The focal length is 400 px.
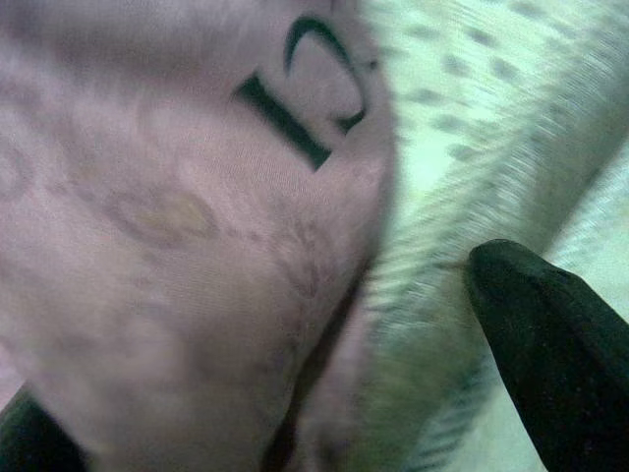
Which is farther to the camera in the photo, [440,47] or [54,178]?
[440,47]

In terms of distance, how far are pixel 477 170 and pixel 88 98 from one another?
89 mm

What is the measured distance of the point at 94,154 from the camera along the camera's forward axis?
66 millimetres

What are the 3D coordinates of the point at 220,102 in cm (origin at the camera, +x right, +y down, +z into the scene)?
(-1.8, -2.5, 7.5)

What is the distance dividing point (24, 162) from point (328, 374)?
0.068 m

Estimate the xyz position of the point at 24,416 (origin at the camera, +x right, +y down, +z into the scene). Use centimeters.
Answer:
(-4.4, 2.7, 5.9)

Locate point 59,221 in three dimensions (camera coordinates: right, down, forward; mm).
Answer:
(-41, -2, 63)

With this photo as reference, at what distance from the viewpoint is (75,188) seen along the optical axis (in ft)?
0.212

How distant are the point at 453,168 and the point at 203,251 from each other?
0.067 metres

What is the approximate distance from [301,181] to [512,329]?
5.2 centimetres

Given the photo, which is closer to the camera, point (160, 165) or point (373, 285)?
point (160, 165)

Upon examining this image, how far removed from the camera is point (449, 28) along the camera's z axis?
113mm

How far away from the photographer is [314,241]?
0.262 ft

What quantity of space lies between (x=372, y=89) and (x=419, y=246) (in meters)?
0.040

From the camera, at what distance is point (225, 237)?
0.228 feet

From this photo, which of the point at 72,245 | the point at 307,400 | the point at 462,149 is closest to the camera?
the point at 72,245

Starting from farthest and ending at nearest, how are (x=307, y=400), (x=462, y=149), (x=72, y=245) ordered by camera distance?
1. (x=462, y=149)
2. (x=307, y=400)
3. (x=72, y=245)

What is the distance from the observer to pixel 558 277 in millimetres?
74

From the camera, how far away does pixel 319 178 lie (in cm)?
8.2

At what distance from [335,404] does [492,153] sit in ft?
0.245

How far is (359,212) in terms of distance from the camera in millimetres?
87

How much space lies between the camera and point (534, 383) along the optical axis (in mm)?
73
